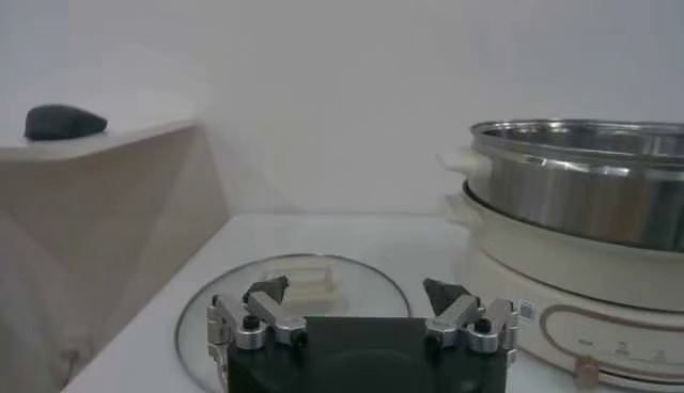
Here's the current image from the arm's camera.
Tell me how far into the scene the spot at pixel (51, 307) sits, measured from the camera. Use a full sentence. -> The depth of the spot at pixel (51, 307) is 92.1 centimeters.
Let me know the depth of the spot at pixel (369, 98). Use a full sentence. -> In this image, the depth of the spot at pixel (369, 98) is roughly 67.5 centimeters.
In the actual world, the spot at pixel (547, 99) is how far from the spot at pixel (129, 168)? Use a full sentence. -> The spot at pixel (129, 168) lies at a distance from the spot at pixel (547, 99) of about 86.4 centimeters.
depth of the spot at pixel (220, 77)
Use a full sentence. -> The spot at pixel (220, 77) appears at a camera distance of 68.2 centimeters.
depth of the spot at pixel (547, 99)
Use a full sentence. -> The depth of the spot at pixel (547, 99) is 65.1 centimeters.
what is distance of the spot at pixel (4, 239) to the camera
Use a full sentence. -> The spot at pixel (4, 239) is at a depth of 85.8 centimeters.
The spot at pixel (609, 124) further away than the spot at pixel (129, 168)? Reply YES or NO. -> NO
